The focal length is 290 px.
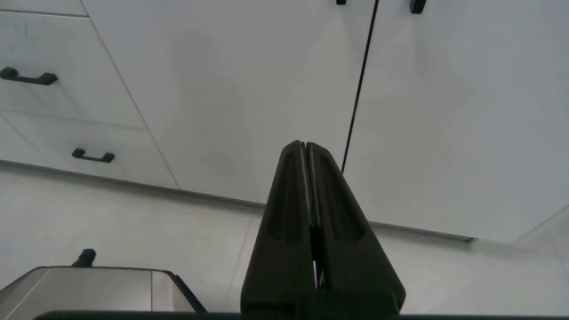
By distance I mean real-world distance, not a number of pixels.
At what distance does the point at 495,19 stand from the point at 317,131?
0.286 metres

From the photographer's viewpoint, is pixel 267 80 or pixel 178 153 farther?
pixel 178 153

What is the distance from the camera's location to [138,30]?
42.6 cm

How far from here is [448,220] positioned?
2.195 ft

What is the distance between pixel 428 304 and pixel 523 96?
503 millimetres

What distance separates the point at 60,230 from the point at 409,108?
3.056 ft

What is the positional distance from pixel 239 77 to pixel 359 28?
0.194 metres

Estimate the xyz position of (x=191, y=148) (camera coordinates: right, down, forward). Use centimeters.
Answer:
(-19.6, -2.5, 61.4)

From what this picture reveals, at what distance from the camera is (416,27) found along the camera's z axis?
1.202 ft

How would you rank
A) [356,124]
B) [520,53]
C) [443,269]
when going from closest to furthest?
1. [520,53]
2. [356,124]
3. [443,269]

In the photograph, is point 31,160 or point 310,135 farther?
point 31,160

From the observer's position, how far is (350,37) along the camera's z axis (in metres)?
0.385

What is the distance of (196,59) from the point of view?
447mm

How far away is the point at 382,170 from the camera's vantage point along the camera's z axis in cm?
58.9

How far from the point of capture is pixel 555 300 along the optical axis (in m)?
0.686

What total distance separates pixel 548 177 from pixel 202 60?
25.08 inches

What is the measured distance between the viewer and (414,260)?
743 millimetres

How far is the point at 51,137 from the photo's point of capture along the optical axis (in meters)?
0.681

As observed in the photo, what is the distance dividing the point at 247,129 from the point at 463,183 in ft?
1.448

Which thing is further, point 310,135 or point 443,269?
point 443,269

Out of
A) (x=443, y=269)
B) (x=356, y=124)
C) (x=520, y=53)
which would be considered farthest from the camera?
(x=443, y=269)

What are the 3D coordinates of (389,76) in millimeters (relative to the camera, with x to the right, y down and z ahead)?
(157, -124, 427)

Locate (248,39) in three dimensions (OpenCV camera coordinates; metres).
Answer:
(-0.050, -0.171, 0.409)
